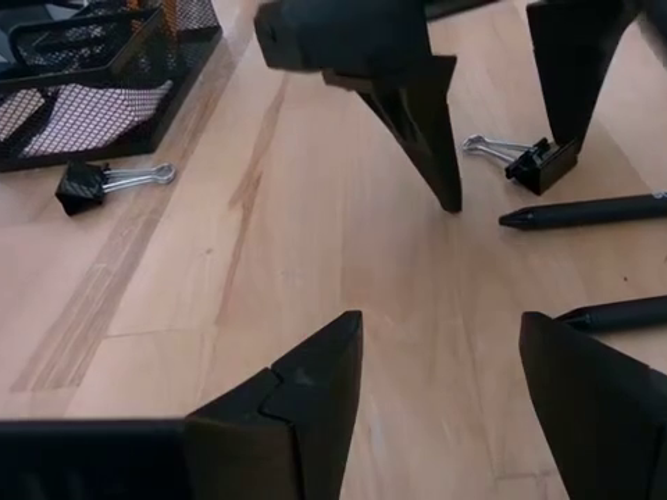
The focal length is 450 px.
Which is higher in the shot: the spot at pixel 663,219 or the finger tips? The spot at pixel 663,219.
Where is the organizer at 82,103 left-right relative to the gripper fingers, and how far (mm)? Left 216mm.
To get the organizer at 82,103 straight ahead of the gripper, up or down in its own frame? Up.
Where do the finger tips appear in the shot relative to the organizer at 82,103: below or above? Below.
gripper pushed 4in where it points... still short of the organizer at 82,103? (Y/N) Y.
